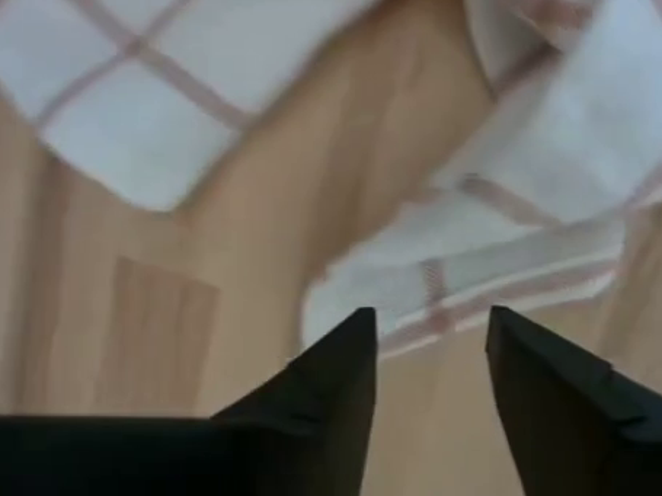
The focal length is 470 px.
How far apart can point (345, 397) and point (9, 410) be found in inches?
7.87

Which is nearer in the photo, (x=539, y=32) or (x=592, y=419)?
(x=592, y=419)

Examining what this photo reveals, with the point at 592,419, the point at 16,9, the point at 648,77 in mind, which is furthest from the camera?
the point at 16,9

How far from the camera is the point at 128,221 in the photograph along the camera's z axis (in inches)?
7.22

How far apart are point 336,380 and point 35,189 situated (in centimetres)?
17.0

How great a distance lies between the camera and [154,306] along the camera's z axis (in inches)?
7.33

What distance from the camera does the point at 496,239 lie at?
154 mm

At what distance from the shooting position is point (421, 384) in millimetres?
167

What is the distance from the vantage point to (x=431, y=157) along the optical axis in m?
0.155

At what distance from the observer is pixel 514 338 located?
3.30 inches

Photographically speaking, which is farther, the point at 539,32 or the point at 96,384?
the point at 96,384

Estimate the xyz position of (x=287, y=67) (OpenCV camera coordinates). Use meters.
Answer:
(-0.014, -0.061, 0.162)

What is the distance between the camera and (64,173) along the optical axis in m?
0.186

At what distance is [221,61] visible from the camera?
0.546ft

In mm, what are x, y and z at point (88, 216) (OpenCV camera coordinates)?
(-91, -12, 187)

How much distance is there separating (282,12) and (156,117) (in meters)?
0.058

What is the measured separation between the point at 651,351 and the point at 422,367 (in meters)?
0.077

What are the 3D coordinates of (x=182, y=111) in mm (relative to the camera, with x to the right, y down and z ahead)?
(-52, -48, 172)

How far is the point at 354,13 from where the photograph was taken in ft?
0.506

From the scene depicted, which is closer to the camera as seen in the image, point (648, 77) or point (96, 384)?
point (648, 77)

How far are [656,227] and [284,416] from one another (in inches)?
5.52

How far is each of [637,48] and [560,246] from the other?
0.214 feet

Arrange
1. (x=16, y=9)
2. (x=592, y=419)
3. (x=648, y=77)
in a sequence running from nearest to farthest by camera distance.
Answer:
(x=592, y=419)
(x=648, y=77)
(x=16, y=9)
